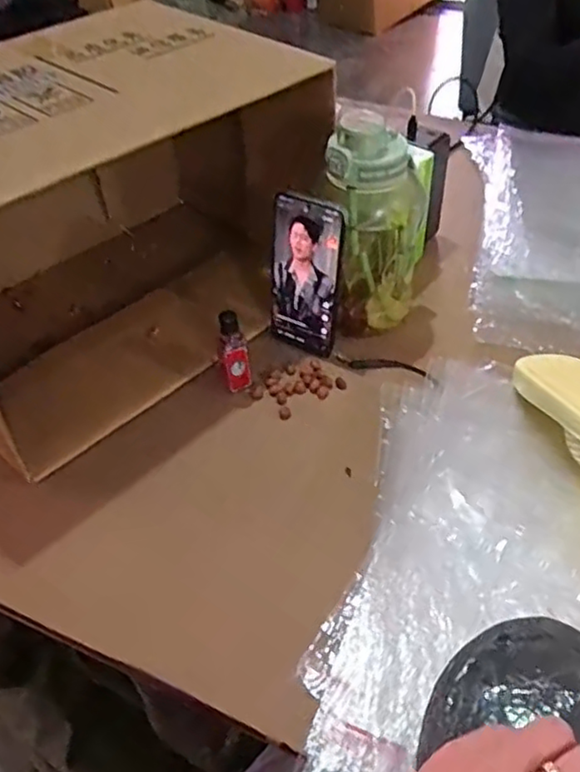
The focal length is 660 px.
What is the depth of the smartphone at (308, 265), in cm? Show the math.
Edges: (310, 198), (302, 349)
True span across the line of sight ≈ 14.6 cm
Span in pixels = √((310 - 302)² + (349 - 198)²) = 151 px
Distance = focal length × true span / span in pixels = 660 × 14.6 / 151 = 63.8 cm
